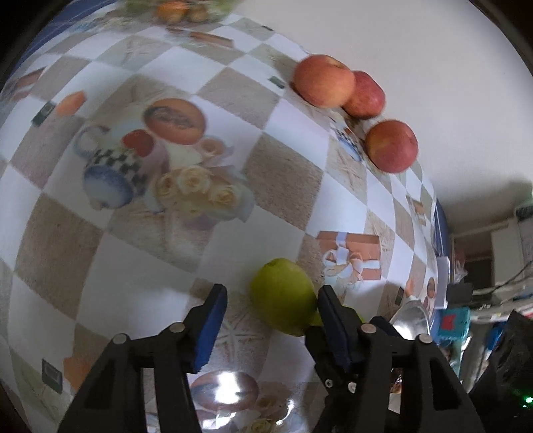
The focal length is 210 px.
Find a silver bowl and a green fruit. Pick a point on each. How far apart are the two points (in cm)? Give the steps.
Silver bowl: at (409, 320), depth: about 22.7 cm
Green fruit: at (282, 293), depth: about 11.3 cm
Offset across the image: about 21.6 cm
Depth offset = 22.7 - 11.3 = 11.4 cm
Distance = sqrt(offset across the image^2 + depth offset^2) = sqrt(21.6^2 + 11.4^2) = 24.4 cm
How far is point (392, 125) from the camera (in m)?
0.21
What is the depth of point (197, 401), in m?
0.10
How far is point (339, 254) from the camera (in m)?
0.18
